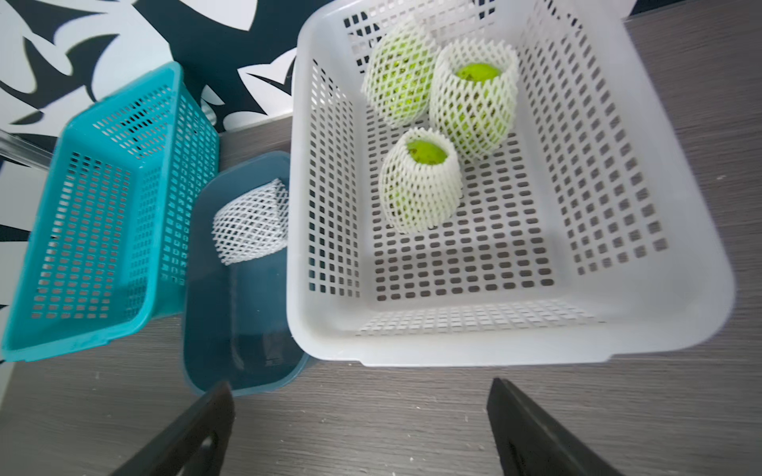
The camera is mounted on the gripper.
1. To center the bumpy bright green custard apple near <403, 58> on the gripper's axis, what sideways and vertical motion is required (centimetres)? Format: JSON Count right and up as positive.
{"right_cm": 3.4, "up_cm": 12.1}
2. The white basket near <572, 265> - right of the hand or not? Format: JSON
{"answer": true}
